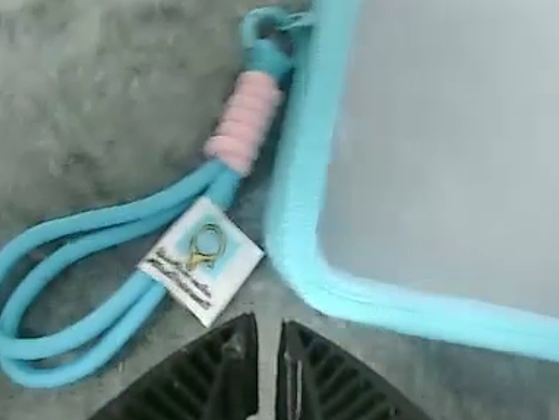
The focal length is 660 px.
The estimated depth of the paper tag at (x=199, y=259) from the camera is 20.9cm.
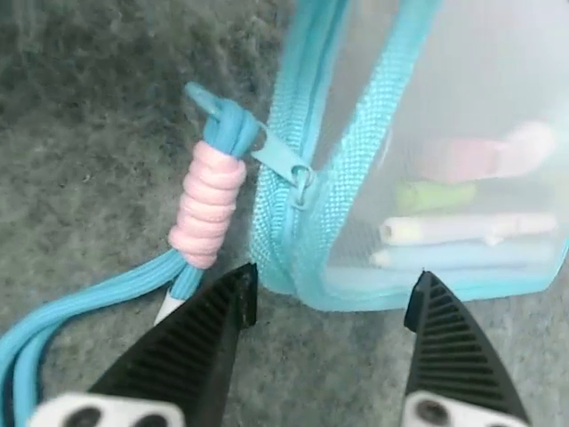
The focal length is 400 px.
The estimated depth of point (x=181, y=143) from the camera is 14.2cm.
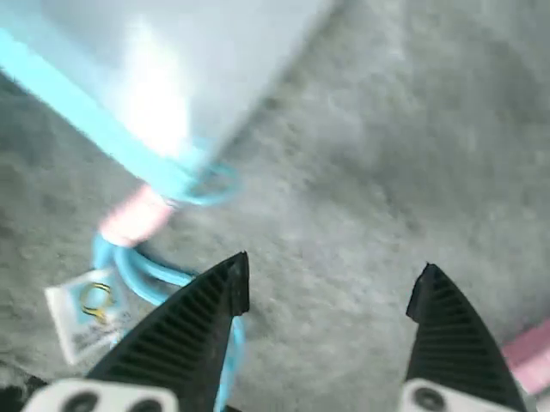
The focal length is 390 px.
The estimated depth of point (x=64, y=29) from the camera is 12.3cm.
